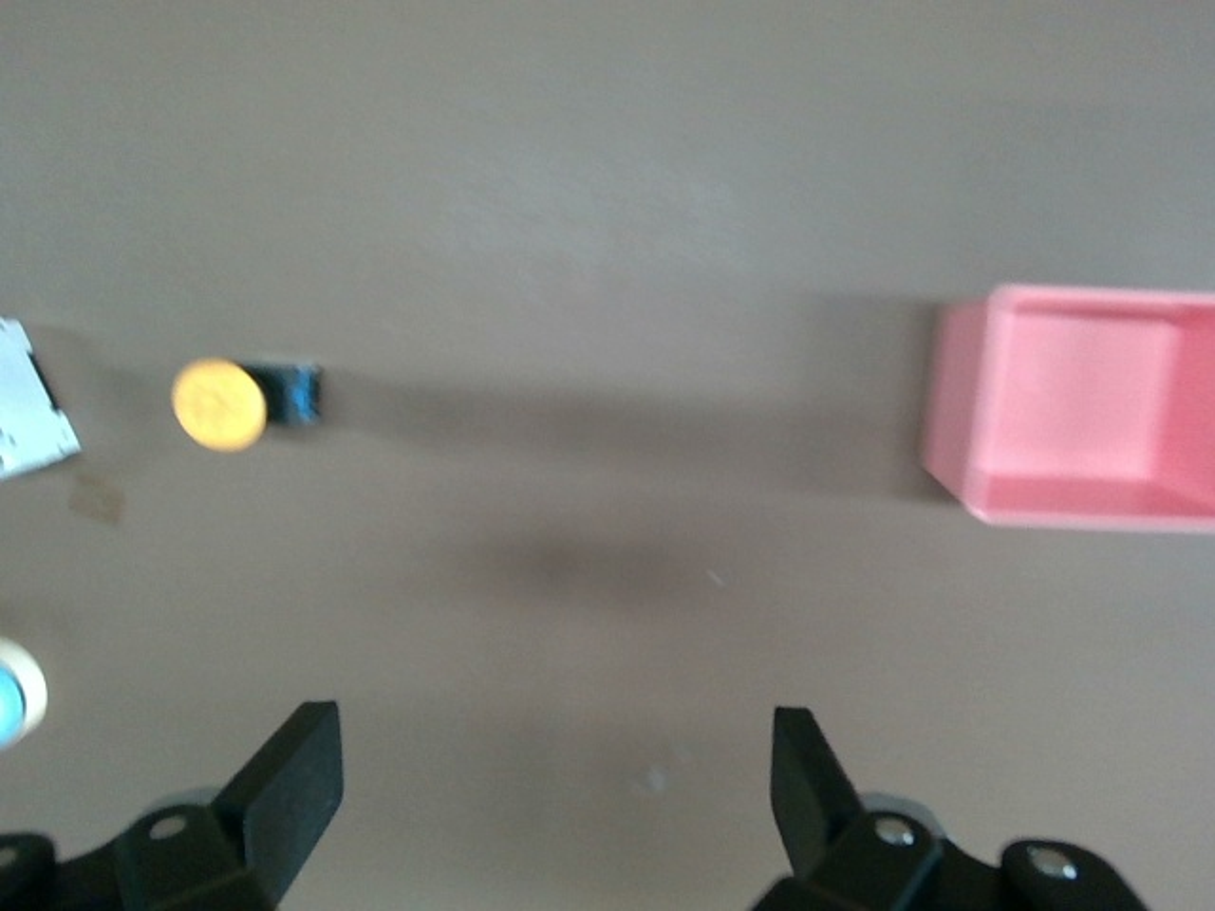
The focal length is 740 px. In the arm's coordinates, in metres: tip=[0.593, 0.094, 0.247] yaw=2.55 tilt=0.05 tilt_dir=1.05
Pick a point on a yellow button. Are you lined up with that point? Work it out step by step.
Yellow button: at (221, 407)
Going straight down, the gripper lands at: (586, 491)
Gap right in the image ≈ -0.160 m
Gap up in the image ≈ 0.057 m
Image right, in the arm's axes = (cos(yaw), sin(yaw)) = (cos(2.55), sin(2.55)) = (-0.830, 0.558)
Image up, in the arm's axes = (-sin(yaw), cos(yaw)) = (-0.558, -0.830)
Move = gap right × image right + gap up × image up = -0.160 × (-0.830, 0.558) + 0.057 × (-0.558, -0.830) = (0.101, -0.137) m
New position = tip + move = (0.593, 0.094) + (0.101, -0.137) = (0.694, -0.043) m
Length of the move = √(0.101² + (-0.137)²) = 0.170 m
Lined up (within 0.02 m)? 0.170 ≥ 0.02, so no
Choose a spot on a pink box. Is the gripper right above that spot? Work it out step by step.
Pink box: at (1092, 409)
Going straight down, the gripper lands at: (586, 491)
Gap right in the image ≈ 0.284 m
Gap up in the image ≈ 0.043 m
Image right, in the arm's axes = (cos(yaw), sin(yaw)) = (cos(2.55), sin(2.55)) = (-0.830, 0.558)
Image up, in the arm's axes = (-sin(yaw), cos(yaw)) = (-0.558, -0.830)
Move = gap right × image right + gap up × image up = 0.284 × (-0.830, 0.558) + 0.043 × (-0.558, -0.830) = (-0.260, 0.123) m
New position = tip + move = (0.593, 0.094) + (-0.260, 0.123) = (0.333, 0.217) m
Length of the move = √((-0.260)² + 0.123²) = 0.288 m
Lined up (within 0.02 m)? 0.288 ≥ 0.02, so no
